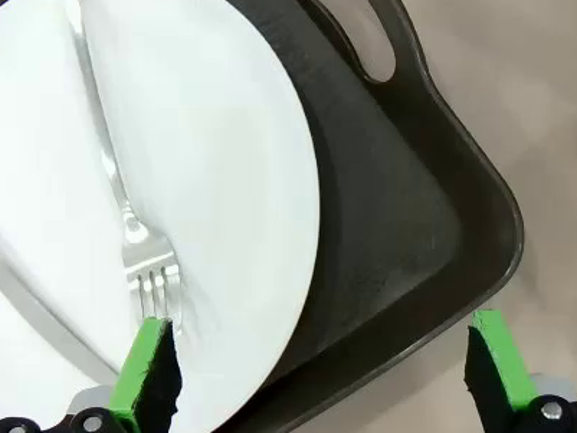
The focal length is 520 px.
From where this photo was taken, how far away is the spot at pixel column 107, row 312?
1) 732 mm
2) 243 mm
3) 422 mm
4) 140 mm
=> 2
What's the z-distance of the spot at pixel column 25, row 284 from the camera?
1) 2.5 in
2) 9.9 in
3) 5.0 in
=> 2
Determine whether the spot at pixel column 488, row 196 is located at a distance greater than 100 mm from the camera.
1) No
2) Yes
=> 2
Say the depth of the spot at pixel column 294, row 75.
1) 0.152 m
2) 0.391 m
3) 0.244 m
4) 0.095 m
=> 3
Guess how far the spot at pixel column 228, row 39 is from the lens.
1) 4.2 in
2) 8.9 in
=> 2
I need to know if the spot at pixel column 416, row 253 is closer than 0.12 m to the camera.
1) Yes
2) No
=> 2
